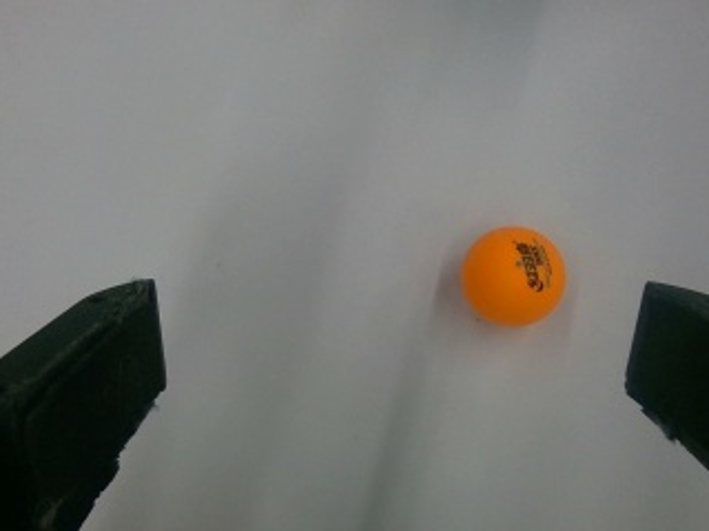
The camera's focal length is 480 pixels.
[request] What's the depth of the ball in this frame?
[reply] 7.0 inches
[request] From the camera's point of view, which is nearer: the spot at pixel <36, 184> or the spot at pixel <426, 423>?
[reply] The spot at pixel <426, 423>
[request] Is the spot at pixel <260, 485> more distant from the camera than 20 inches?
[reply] No
